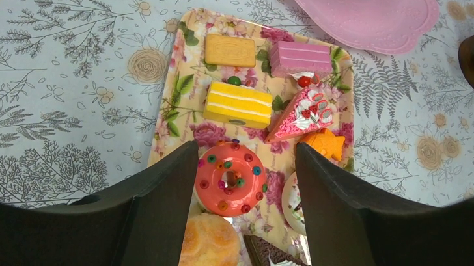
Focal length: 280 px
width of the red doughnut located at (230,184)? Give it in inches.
2.5 inches

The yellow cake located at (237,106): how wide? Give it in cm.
3.9 centimeters

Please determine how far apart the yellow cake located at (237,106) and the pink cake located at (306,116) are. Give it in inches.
2.7 inches

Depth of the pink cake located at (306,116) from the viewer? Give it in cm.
28.0 centimeters

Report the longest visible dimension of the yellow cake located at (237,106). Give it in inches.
2.5 inches

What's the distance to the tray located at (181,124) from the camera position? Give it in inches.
11.0 inches

